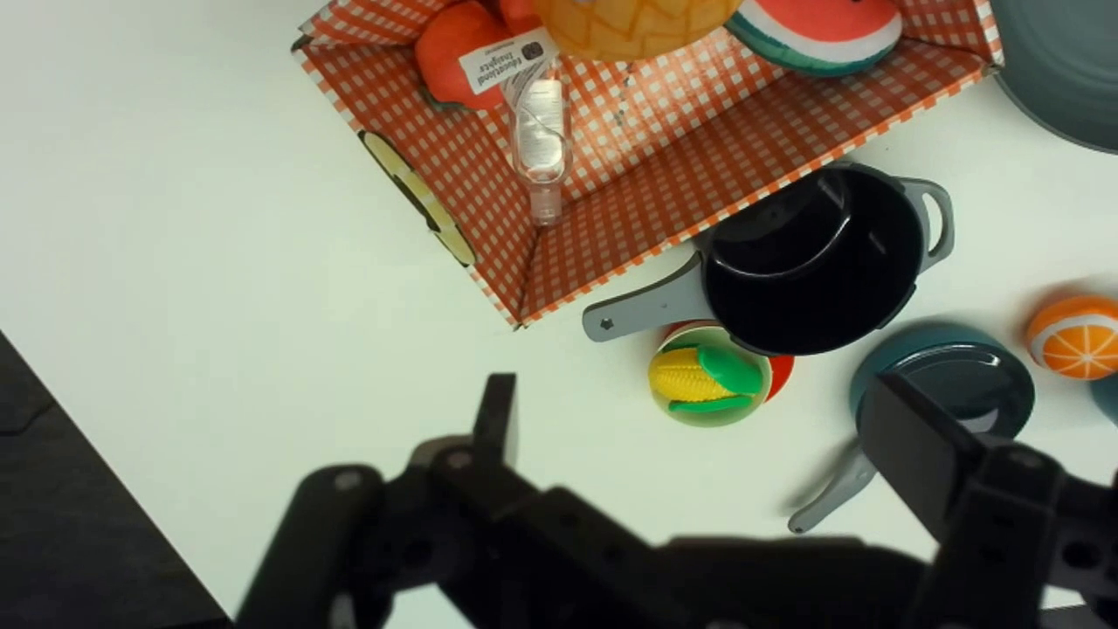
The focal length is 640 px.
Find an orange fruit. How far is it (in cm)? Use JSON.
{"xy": [1073, 328], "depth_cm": 40.8}
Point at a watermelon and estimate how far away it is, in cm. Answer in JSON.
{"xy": [824, 38], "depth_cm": 30.5}
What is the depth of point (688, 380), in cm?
41.7
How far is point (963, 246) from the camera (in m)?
0.420
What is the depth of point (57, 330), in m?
0.504
